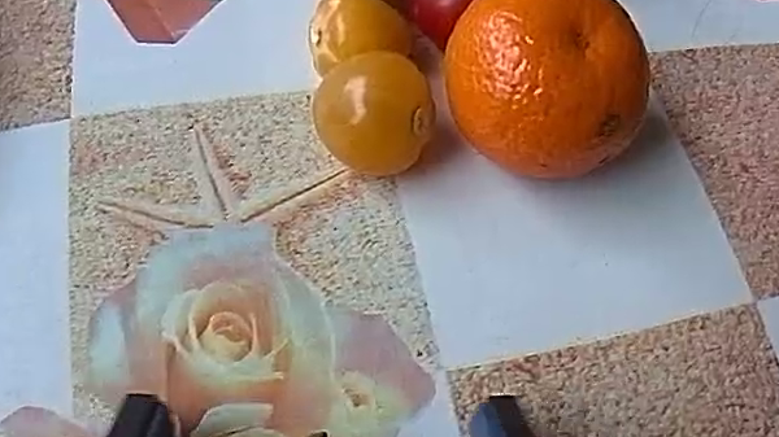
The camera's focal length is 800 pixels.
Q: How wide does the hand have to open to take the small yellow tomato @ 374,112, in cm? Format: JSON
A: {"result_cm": 2}
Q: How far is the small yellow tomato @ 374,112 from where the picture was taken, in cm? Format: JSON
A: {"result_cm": 14}
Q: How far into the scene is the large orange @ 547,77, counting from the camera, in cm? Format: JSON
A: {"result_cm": 13}
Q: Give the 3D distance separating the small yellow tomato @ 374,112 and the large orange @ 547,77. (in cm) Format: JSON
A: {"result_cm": 3}
